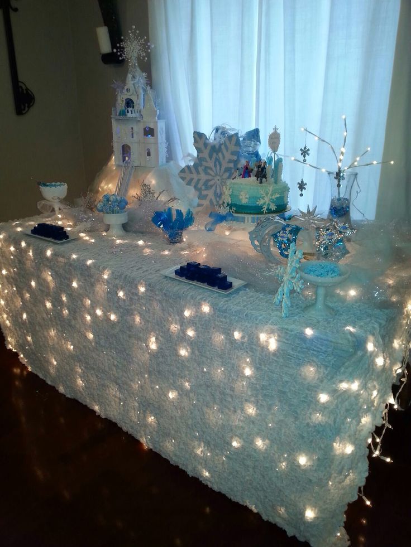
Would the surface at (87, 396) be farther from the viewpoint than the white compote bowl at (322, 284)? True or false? true
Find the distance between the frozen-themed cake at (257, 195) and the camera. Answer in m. 2.395
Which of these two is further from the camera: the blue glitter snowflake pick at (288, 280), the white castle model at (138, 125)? white castle model
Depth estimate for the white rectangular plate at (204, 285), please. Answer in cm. 216.3
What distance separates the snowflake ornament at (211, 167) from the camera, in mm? 2558
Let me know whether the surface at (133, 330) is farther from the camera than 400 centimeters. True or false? false
